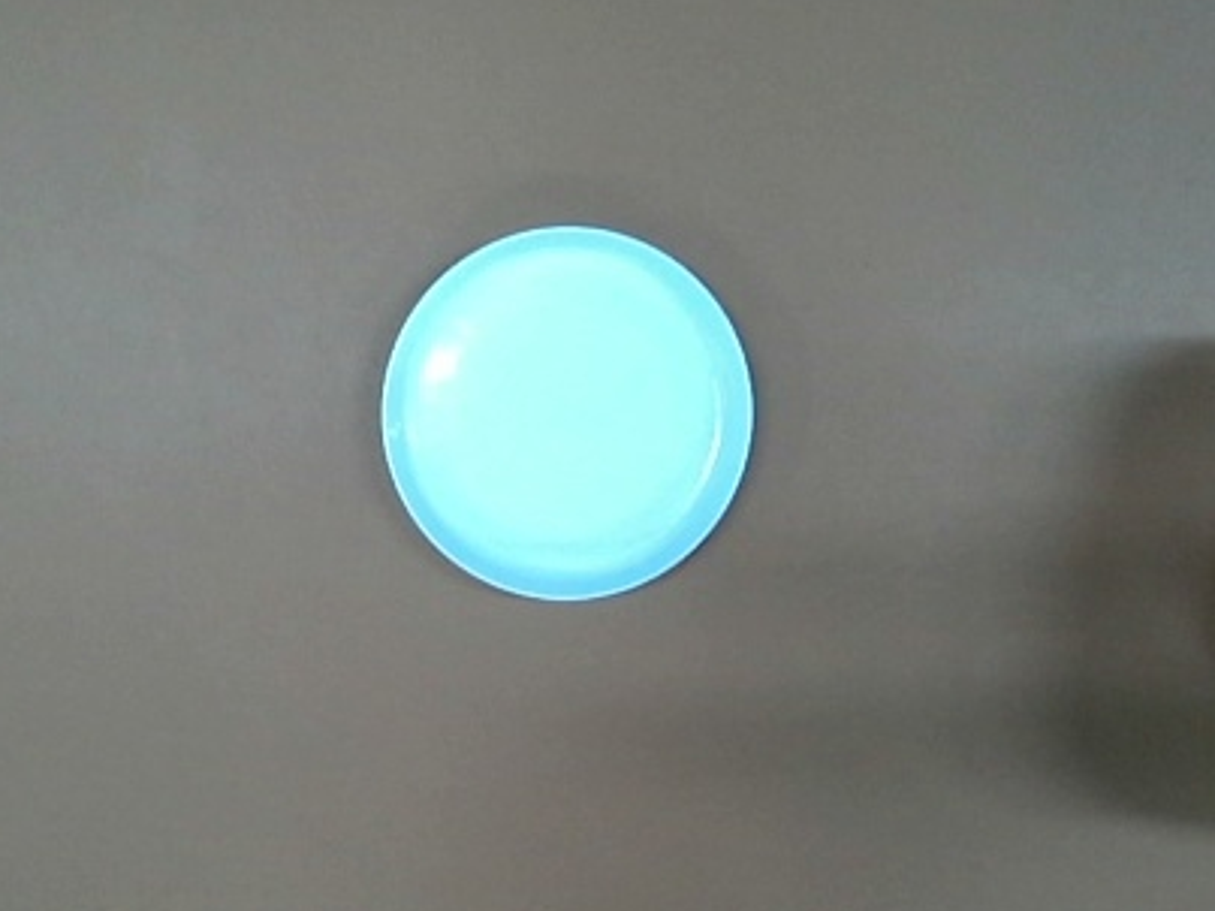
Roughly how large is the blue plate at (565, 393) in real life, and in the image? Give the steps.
Real span ≈ 18.5 cm
Edges: (568, 227), (568, 598)
Span in pixels = 598 - 227 = 371 px
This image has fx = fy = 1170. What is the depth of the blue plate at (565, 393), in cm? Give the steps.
Distance = focal length · real span / span in pixels = 1170 · 18.5 / 371 = 58.3 cm
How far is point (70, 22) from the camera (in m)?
0.58
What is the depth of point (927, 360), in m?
0.60
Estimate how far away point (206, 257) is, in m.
0.59
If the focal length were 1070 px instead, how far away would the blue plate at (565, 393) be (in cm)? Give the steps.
Distance = focal length · real span / span in pixels = 1070 · 18.5 / 371 = 53.4 cm
